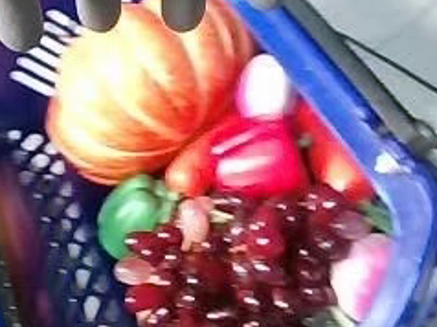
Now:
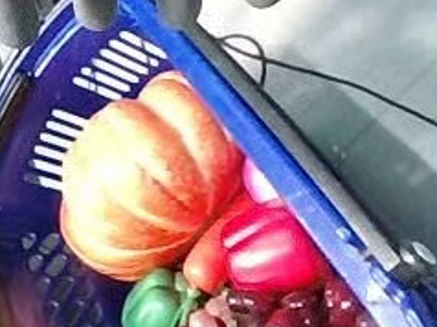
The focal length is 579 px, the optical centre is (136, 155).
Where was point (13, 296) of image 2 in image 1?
[4, 178]
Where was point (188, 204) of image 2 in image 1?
[182, 111]
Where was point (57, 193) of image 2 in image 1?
[43, 96]
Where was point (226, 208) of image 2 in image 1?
[218, 119]
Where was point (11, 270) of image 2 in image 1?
[2, 155]
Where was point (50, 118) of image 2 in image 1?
[50, 15]
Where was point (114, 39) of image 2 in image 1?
out of view
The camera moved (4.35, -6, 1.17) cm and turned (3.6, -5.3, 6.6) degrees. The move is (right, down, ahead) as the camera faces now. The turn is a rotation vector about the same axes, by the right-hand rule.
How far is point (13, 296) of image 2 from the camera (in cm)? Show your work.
Match in image 1: (4, 178)
Lens distortion: small
Without the rotation = (4, 178) rotated by (-3.6, 5.3, -6.6) degrees = (64, 226)
Parallax in y = 226 − 296 = -70 px
Pixels from centre = 226 − 155 = 71 px
Depth = (focal length × move down − pixels from centre × move ahead) ÷ parallax = (579 × (-6) − 71 × 1.17) ÷ (-70) = (-3474 − 83.07) ÷ (-70) = -3557.07 ÷ (-70) = 50.8 cm
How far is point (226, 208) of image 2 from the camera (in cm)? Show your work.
Match in image 1: (218, 119)
Lens distortion: small
Without the rotation = (218, 119) rotated by (-3.6, 5.3, -6.6) degrees = (270, 143)
Parallax in y = 143 − 208 = -65 px
Pixels from centre = 143 − 155 = -12 px
Depth = (focal length × move down − pixels from centre × move ahead) ÷ parallax = (579 × (-6) − (-12) × 1.17) ÷ (-65) = (-3474 − (-14.04)) ÷ (-65) = -3459.96 ÷ (-65) = 53.2 cm
